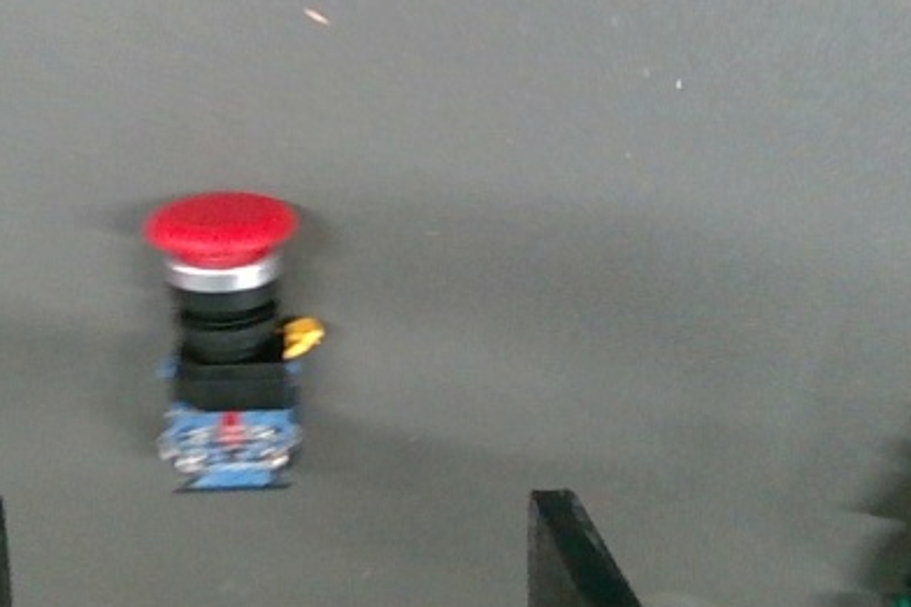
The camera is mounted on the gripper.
Q: How far does the red-capped button at (231, 226) extend at its longest?
A: 0.039 m
Q: Find the depth of the red-capped button at (231, 226).
A: 0.233 m
